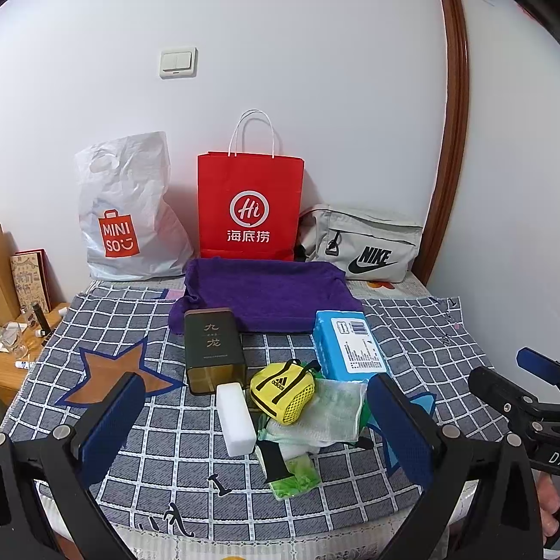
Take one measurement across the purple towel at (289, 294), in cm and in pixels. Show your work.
Physical size ~ 34.0 cm
Opposite edges: (184, 295), (351, 294)
Apparent size = sqrt((351 - 184)**2 + (295 - 294)**2) = 167 px
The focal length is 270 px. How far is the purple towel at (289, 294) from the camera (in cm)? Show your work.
Depth = focal length * physical size / apparent size = 270 * 34.0 / 167 = 55.0 cm
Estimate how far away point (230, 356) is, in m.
0.335
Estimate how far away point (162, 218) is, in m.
0.492
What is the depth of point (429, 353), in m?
0.429
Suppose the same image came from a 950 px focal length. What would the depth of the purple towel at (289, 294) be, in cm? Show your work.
Depth = focal length * physical size / apparent size = 950 * 34.0 / 167 = 193.4 cm
